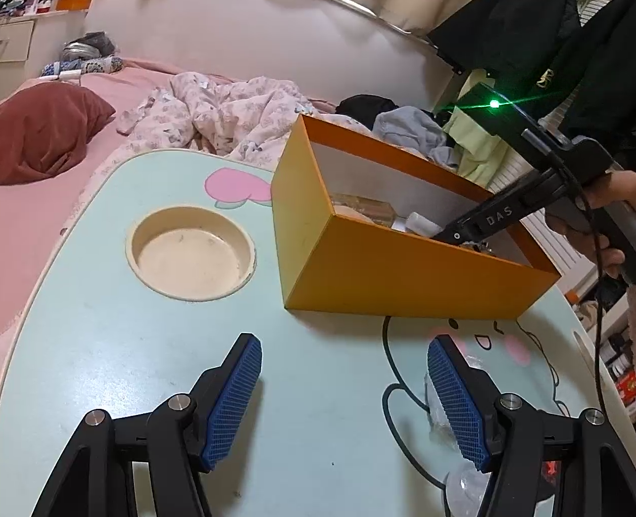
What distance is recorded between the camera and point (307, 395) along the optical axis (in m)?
0.14

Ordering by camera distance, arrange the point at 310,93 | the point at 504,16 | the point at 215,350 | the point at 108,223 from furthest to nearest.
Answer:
the point at 310,93
the point at 504,16
the point at 108,223
the point at 215,350

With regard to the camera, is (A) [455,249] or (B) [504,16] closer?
(A) [455,249]

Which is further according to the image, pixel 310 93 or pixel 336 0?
pixel 310 93

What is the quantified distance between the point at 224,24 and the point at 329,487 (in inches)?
60.63

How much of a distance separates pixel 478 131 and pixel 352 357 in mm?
1150

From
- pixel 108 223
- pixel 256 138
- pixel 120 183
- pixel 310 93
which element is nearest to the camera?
pixel 108 223

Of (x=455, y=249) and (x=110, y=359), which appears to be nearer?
(x=110, y=359)

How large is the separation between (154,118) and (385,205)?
0.68 metres

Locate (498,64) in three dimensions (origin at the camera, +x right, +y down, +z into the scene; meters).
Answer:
(0.599, -0.670, 0.775)

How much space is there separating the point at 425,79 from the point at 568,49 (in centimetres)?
87.1

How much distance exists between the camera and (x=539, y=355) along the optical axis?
0.24 meters

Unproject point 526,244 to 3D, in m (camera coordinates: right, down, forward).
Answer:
(0.211, -0.014, 0.265)

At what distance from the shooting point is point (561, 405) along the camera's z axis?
19.5 centimetres

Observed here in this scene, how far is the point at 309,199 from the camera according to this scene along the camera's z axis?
164 mm

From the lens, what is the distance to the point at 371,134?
4.053 ft

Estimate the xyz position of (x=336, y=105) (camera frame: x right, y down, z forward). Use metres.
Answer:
(0.079, -0.751, 1.396)

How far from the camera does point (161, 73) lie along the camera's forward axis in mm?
1076

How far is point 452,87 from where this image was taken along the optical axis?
1336 mm

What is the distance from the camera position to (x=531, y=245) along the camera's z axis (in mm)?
260

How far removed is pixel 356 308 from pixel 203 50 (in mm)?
1458

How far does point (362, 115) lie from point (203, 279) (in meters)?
1.32

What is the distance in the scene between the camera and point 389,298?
0.19 m
